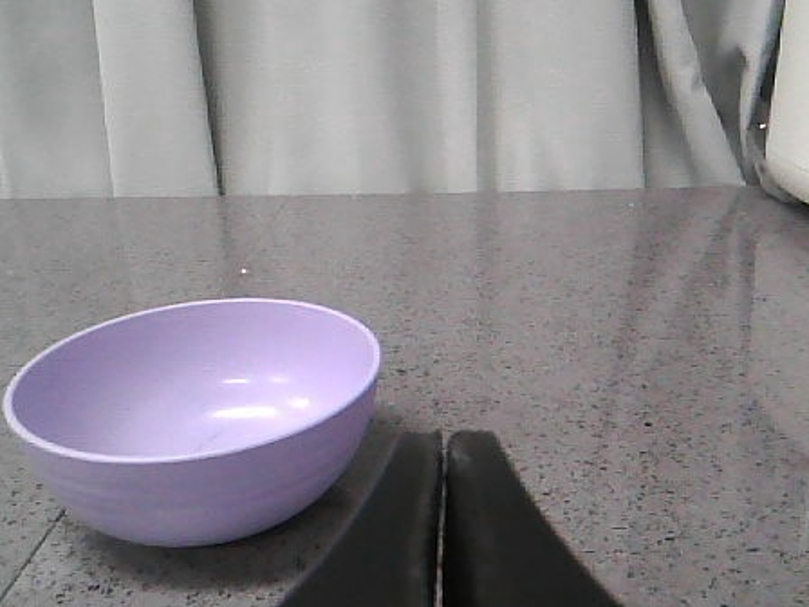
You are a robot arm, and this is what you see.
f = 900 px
> Is the lavender bowl near (x=181, y=425) too wide to fit in the gripper, which opens to 7 inches?
no
> Is it left or right that the lavender bowl near (x=181, y=425) needs to move in order to be horizontally centred in the image?
right
